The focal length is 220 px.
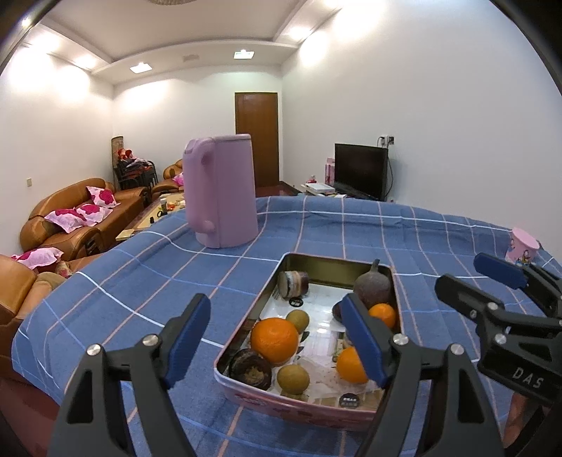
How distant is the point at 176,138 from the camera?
3512 mm

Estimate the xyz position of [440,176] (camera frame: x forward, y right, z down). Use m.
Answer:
(1.068, 1.101, -0.426)

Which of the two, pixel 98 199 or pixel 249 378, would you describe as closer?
pixel 249 378

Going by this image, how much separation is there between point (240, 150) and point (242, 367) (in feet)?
1.137

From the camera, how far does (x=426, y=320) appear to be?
0.700 feet

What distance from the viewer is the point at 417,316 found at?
0.222 meters

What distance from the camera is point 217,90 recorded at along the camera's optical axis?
3.369 metres

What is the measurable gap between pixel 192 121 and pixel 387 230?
4233 mm

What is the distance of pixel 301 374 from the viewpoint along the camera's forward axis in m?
0.154

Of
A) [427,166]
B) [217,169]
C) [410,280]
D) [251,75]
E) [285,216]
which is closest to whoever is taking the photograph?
[410,280]

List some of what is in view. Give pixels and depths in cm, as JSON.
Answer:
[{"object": "tin tray", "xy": [295, 404], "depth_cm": 11.2}, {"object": "kettle", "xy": [221, 190], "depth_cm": 37.2}, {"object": "counter", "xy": [316, 232], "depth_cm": 45.1}]

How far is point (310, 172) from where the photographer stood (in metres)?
3.146

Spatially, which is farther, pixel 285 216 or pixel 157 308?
pixel 285 216

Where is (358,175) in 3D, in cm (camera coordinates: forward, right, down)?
(178.8, 75.5, -59.2)

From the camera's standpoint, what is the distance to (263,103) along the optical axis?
3726 millimetres

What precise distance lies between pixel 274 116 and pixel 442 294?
15.043 ft

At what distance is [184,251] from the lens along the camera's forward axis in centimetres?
39.4

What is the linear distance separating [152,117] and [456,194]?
4669mm
